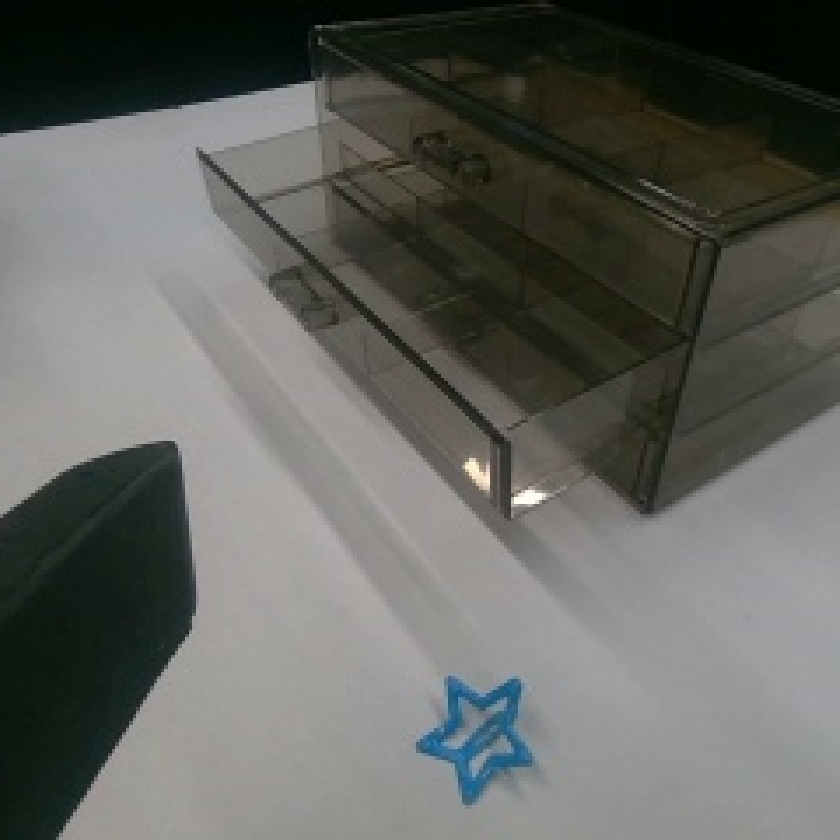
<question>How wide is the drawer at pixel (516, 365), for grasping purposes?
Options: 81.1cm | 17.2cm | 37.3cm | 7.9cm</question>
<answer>7.9cm</answer>
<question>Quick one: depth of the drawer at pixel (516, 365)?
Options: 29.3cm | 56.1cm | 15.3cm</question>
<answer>29.3cm</answer>
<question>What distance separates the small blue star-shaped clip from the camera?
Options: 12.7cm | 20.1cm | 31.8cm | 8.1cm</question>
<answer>20.1cm</answer>
